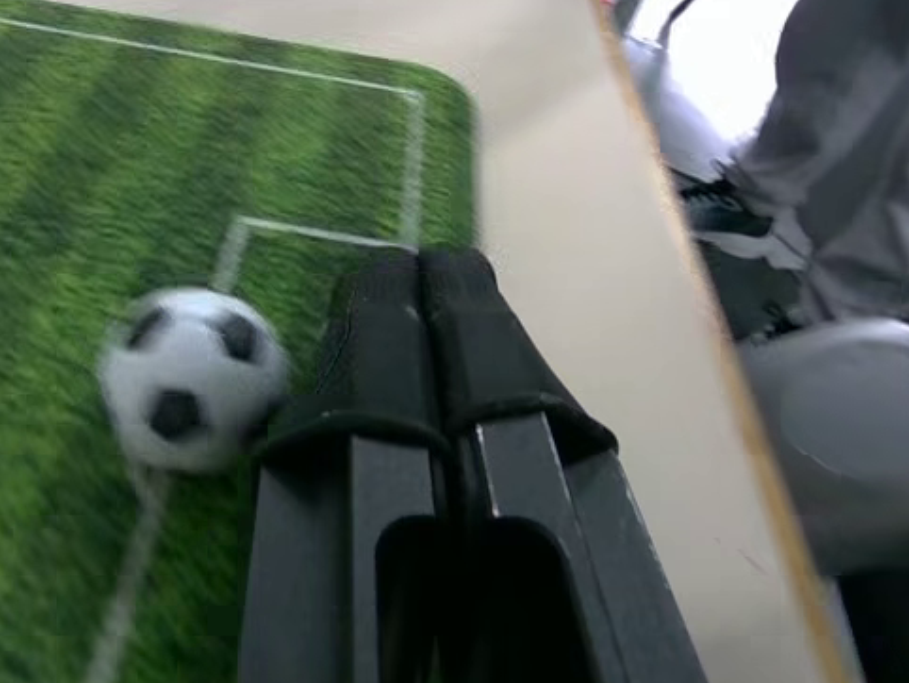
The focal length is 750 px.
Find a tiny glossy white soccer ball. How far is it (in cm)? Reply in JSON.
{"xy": [193, 374], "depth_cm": 9.0}
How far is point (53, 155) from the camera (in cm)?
13.9
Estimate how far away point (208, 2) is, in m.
0.186
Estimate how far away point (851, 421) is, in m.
0.264
